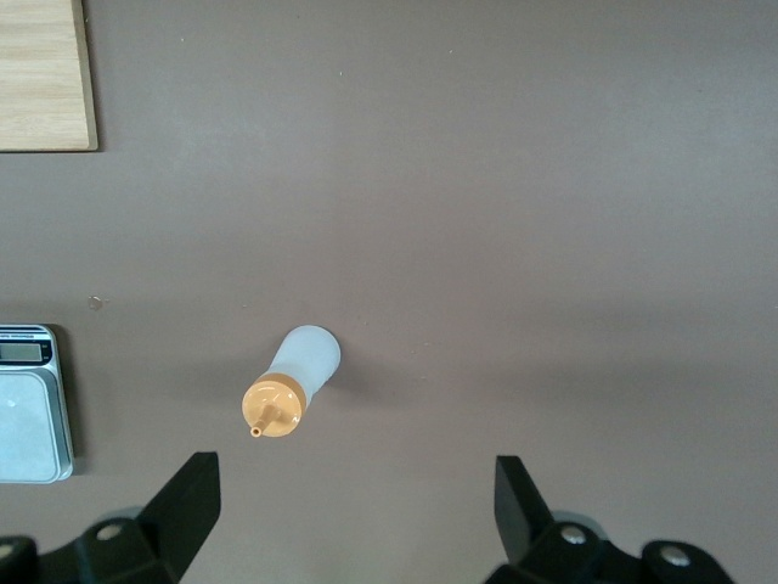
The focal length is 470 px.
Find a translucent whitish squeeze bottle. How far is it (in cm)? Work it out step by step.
Position in the image: (306, 361)
Opposite edges: (268, 368), (311, 398)
Size in pixels = √((311 − 268)² + (398 − 368)²) = 52 px
True size ≈ 4.9 cm
Distance from the camera = focal length × true size / size in pixels = 470 × 4.9 / 52 = 44.3 cm
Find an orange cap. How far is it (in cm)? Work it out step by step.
Position in the image: (274, 402)
Opposite edges: (242, 405), (305, 405)
Size in pixels = 305 − 242 = 63 px
True size ≈ 5.5 cm
Distance from the camera = focal length × true size / size in pixels = 470 × 5.5 / 63 = 41.0 cm
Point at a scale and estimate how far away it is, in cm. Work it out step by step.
Position in the image: (37, 449)
Opposite edges: (36, 325), (36, 482)
Size in pixels = 482 − 325 = 157 px
True size ≈ 19.6 cm
Distance from the camera = focal length × true size / size in pixels = 470 × 19.6 / 157 = 58.7 cm
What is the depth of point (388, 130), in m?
0.508
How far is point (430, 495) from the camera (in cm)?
59.0
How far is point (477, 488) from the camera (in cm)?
58.5
